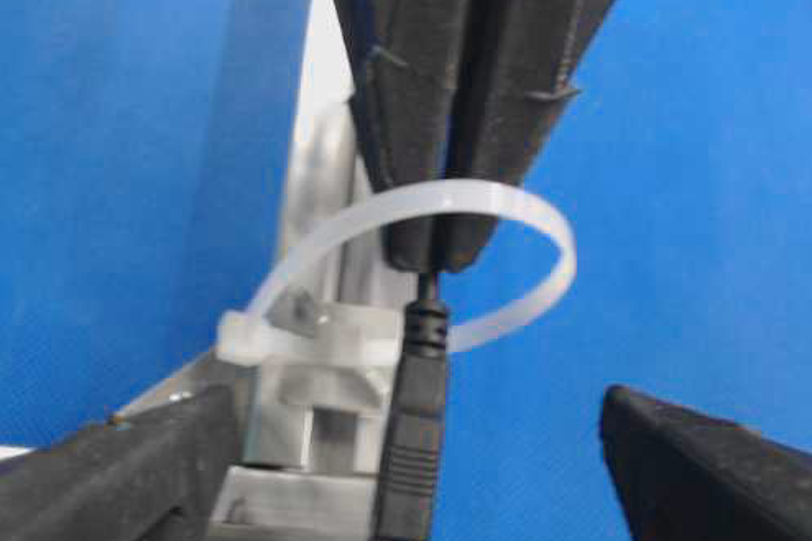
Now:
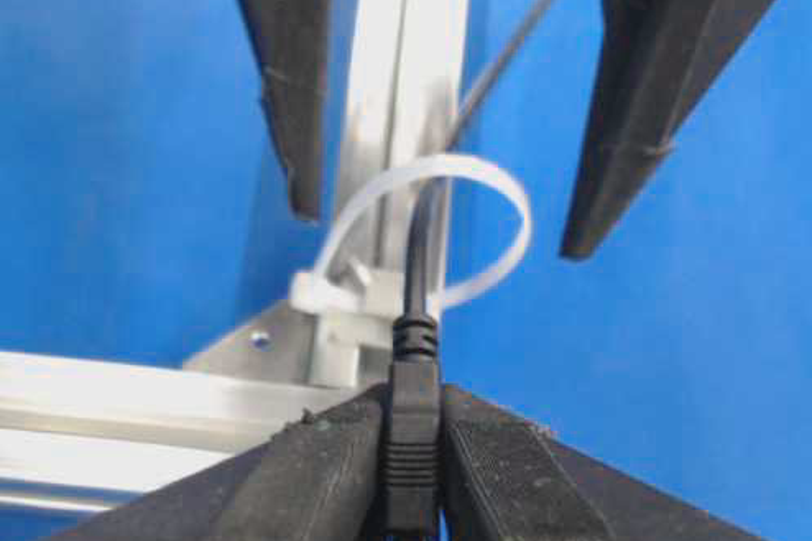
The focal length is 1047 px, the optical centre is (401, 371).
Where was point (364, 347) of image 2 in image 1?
[319, 409]
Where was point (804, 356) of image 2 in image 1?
out of view
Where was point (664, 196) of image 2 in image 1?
[706, 199]
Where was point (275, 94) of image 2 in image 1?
moved
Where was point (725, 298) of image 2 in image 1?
[789, 326]
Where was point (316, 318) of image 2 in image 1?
[254, 371]
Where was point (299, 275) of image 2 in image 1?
[230, 315]
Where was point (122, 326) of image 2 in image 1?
[12, 382]
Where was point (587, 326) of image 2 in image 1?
[614, 367]
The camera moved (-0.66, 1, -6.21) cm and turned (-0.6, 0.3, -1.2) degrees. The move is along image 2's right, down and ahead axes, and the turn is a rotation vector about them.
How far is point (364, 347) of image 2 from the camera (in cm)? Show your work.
Match in image 1: (319, 409)
Lens distortion: small
Corrected for the turn = (319, 409) rotated by (0.6, -0.3, 1.2) degrees = (313, 396)
Parallax in x = 313 - 364 = -51 px
Pixels from centre = 313 - 401 = -88 px
Depth = (focal length * move right - pixels from centre * move ahead) / parallax = (1047 * (-0.66) - (-88) * (-6.21)) / (-51) = (-691.02 - 546.48) / (-51) = -1237.5 / (-51) = 24.3 cm
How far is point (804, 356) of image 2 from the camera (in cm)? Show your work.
Match in image 1: out of view, so can't triangulate
Depth by eye ≈ 28.5 cm
